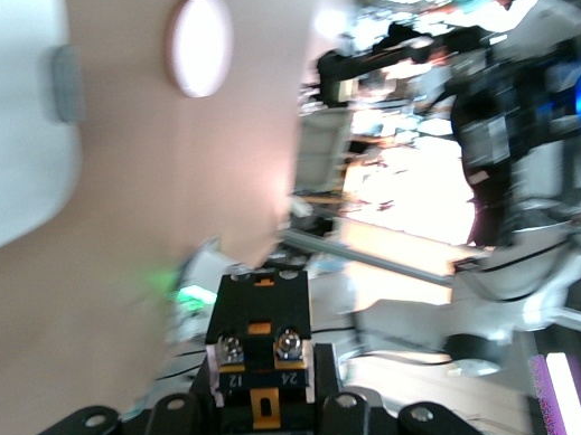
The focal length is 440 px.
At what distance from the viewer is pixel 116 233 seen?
2.440 feet

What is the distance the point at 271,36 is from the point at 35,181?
0.920 m

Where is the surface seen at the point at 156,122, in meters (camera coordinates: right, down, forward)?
(-0.238, -0.169, 0.768)

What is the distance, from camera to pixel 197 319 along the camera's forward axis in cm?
103.0

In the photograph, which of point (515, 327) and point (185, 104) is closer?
point (515, 327)

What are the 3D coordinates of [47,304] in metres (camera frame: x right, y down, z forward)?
(-0.352, 0.126, 0.636)

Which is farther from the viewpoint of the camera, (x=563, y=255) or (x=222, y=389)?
(x=563, y=255)

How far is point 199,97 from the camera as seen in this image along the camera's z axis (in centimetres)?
88.5

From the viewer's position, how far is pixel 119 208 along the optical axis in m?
0.732

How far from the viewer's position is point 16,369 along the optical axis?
61.1cm

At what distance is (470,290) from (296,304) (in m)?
0.733

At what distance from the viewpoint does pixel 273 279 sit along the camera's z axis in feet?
0.523

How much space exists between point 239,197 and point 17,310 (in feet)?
2.309

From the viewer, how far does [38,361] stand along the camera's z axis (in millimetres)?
650

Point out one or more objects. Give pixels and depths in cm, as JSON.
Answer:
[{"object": "switch", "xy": [261, 361], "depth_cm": 12.9}]

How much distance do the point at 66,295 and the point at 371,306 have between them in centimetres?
55.5

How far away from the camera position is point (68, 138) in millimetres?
386

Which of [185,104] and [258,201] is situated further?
[258,201]
